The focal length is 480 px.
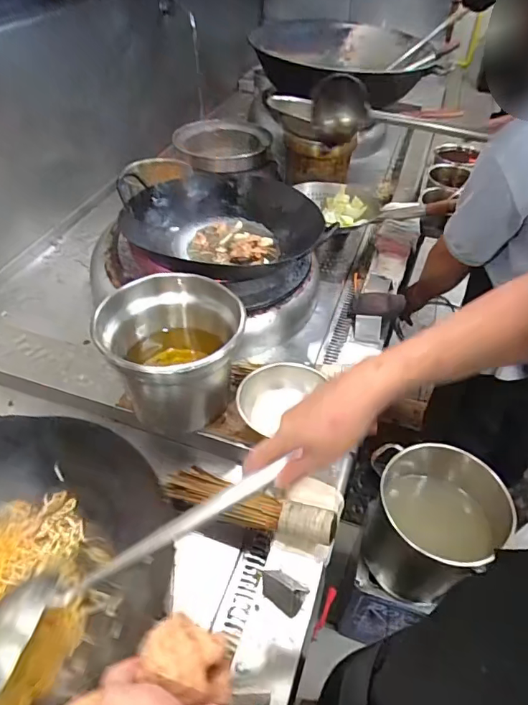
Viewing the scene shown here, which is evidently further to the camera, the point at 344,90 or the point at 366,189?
the point at 366,189

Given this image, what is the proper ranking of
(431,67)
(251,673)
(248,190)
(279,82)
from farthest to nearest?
1. (279,82)
2. (431,67)
3. (248,190)
4. (251,673)

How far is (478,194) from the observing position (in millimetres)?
792

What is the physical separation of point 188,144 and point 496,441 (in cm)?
123.4

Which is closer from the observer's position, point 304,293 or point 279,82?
point 304,293

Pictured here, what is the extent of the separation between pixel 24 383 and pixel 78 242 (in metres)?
0.558

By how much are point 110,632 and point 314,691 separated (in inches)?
34.89

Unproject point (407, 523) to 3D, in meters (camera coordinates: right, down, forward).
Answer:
(0.323, 0.385, 1.076)

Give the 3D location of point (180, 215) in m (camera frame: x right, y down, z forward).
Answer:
(-0.205, -0.337, 1.170)

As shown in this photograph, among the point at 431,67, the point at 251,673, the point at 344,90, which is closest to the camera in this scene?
the point at 251,673

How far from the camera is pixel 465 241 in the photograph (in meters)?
0.849

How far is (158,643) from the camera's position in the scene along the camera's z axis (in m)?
0.371

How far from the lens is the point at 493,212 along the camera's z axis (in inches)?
30.91

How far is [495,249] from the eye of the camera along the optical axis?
849 mm

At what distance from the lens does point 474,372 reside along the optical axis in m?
0.431

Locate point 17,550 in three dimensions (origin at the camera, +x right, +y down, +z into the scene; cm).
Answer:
(-30.9, 24.8, 59.8)

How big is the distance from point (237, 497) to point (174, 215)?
0.854 meters

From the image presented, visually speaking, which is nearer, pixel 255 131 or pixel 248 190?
pixel 248 190

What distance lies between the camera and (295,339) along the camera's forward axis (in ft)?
3.543

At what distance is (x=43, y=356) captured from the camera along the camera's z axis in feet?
3.177

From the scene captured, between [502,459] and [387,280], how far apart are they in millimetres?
533

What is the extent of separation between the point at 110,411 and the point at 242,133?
1039 millimetres

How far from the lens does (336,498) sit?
757mm
